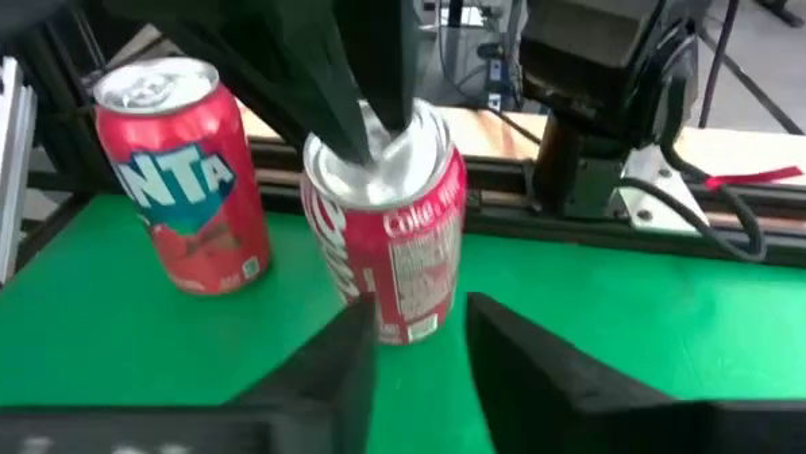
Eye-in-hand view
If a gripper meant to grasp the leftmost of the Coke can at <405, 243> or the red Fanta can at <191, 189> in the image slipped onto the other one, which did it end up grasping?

The Coke can.

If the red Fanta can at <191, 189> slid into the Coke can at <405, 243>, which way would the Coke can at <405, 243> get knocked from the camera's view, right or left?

Right.

